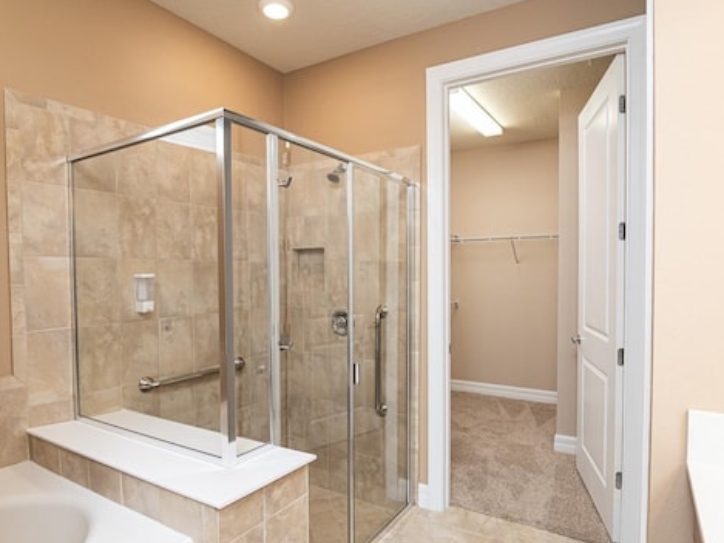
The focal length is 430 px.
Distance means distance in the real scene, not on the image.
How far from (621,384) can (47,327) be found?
2558 millimetres

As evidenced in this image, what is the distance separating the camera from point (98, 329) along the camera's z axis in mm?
1959

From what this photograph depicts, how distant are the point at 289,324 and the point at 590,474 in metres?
1.96

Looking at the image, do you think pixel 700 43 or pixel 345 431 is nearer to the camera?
pixel 700 43

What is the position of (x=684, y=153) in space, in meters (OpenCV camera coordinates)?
(0.87, -0.31, 1.15)

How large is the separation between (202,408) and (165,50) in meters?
1.83

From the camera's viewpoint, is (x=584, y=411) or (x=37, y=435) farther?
(x=584, y=411)

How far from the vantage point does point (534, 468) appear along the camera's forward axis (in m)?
2.89

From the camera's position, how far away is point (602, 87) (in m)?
2.26

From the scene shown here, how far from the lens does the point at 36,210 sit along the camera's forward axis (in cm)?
182

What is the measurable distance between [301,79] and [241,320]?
6.37 ft

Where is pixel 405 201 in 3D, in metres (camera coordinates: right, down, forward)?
(0.25, -0.39, 2.45)

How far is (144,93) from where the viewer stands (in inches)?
86.6

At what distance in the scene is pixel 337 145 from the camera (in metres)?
2.74

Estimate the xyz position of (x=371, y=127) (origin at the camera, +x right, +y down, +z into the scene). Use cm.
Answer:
(6, -86, 261)

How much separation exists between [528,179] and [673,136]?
11.4 ft

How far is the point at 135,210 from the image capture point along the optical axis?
208 cm

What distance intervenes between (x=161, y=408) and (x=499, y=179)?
12.7ft

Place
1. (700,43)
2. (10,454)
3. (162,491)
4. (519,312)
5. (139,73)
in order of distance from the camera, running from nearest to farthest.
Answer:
(700,43) < (162,491) < (10,454) < (139,73) < (519,312)

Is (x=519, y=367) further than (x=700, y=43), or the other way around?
(x=519, y=367)

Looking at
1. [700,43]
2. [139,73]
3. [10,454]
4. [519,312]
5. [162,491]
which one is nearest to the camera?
[700,43]

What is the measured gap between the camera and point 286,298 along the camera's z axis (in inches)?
75.1

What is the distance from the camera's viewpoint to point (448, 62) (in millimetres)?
2374
